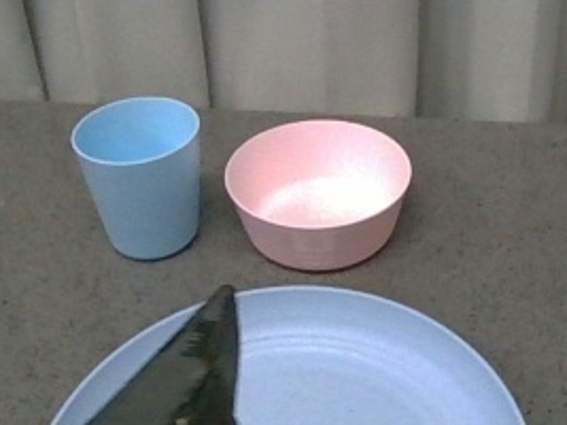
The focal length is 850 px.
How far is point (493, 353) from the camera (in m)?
0.47
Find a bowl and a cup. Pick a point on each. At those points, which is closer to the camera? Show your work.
Bowl: pixel (315, 185), depth ≈ 60.6 cm
Cup: pixel (136, 171), depth ≈ 49.7 cm
Depths: 49.7 < 60.6
Closer to the camera: cup
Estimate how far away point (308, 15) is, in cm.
65.9
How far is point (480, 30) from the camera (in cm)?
67.1
